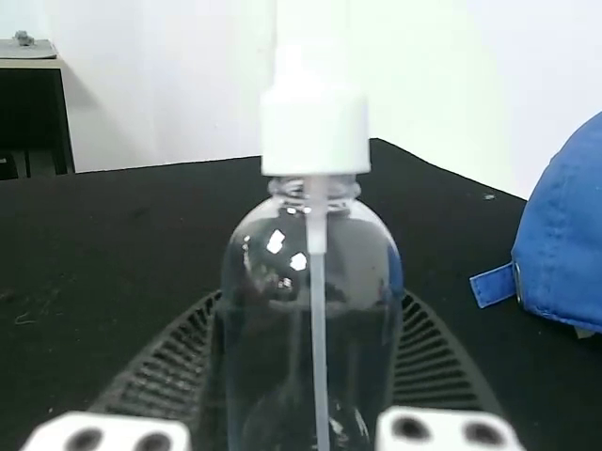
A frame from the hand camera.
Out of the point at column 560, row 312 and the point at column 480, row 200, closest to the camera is the point at column 560, row 312.
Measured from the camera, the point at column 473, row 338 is 197 mm away.
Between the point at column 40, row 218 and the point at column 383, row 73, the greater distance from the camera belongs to the point at column 383, row 73.
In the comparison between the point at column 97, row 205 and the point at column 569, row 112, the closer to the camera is the point at column 97, row 205.
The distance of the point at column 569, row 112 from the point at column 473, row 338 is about 281 mm.
